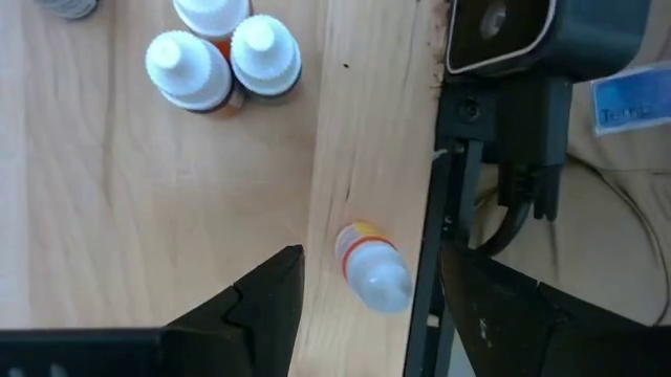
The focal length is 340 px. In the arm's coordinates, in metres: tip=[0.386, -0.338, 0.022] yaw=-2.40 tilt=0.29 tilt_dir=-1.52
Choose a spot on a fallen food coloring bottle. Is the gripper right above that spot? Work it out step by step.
Fallen food coloring bottle: pixel (371, 269)
Spot straight below the gripper: (369, 251)
Gap right in the image: about -0.004 m
Gap up in the image: about 0.001 m
Image right, in the arm's axes = (cos(yaw), sin(yaw)) = (cos(-2.40), sin(-2.40)) = (-0.737, -0.675)
Image up, in the arm's axes = (-sin(yaw), cos(yaw)) = (0.675, -0.737)
Move = gap right * image right + gap up * image up = -0.004 * (-0.737, -0.675) + 0.001 * (0.675, -0.737) = (0.004, 0.002) m
New position = tip + move = (0.386, -0.338) + (0.004, 0.002) = (0.390, -0.336) m
Length of the move = sqrt(0.004^2 + 0.002^2) = 0.004 m
Lined up (within 0.02 m)? 0.004 < 0.02, so yes
